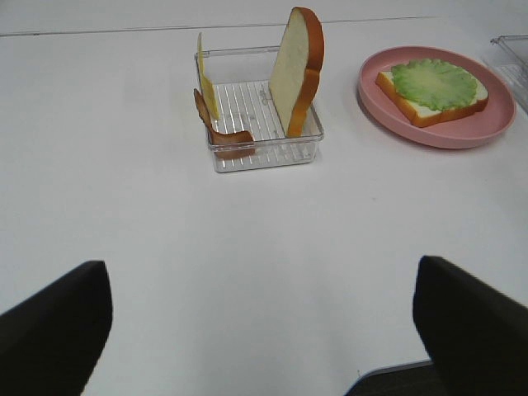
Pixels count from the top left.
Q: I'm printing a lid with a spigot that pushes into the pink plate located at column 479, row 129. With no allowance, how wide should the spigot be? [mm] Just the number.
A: 191
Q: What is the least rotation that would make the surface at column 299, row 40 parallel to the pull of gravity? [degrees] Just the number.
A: 9
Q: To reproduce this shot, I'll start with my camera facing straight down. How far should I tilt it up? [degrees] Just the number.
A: 38
